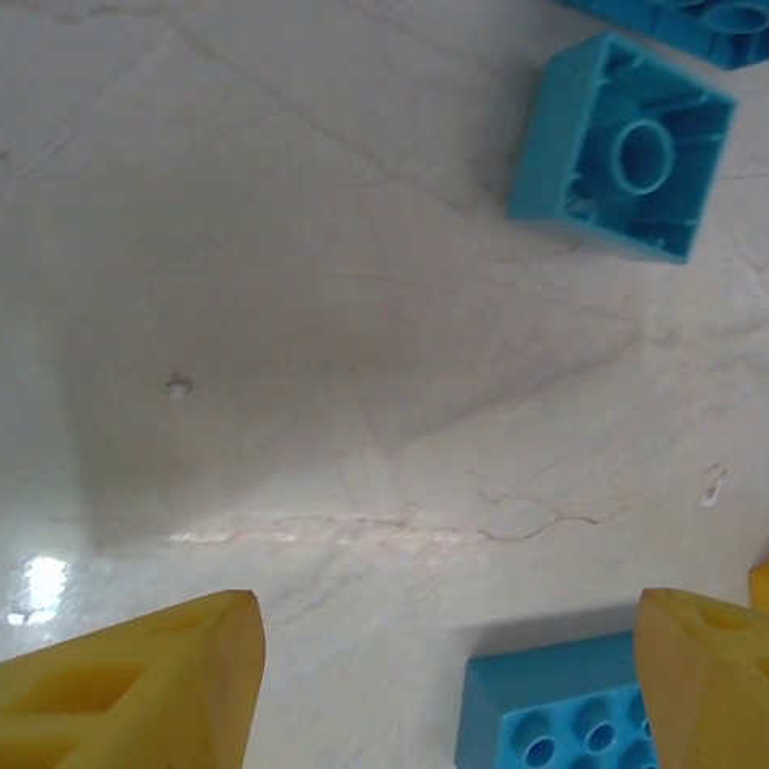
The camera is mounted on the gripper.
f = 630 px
Input: If the camera panned left, would the small blue brick at (628, 132)'s distance from the centre of the view grow?
Output: yes
Input: Scanning the photo from its left edge to its right, does the centre come after or before the small blue brick at (628, 132)?
Output: before
Input: With the gripper at the image centre, which of its sides is less likely to bump the small blue lego at (731, 32), left or right?
Output: left
